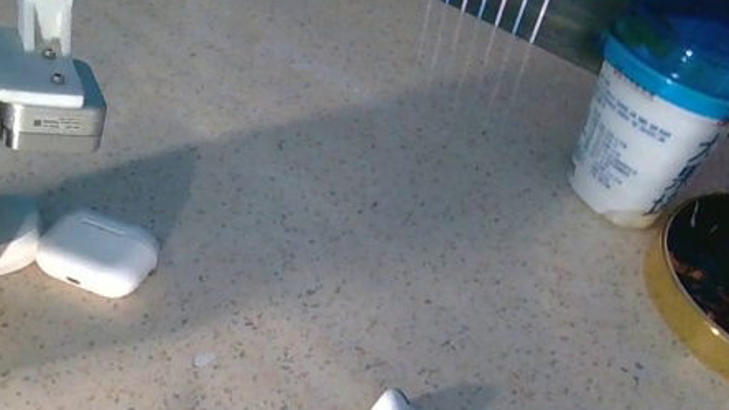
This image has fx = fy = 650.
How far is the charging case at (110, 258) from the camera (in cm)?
34.9
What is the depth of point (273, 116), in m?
0.452
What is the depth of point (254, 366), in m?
0.311
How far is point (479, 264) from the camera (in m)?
0.366
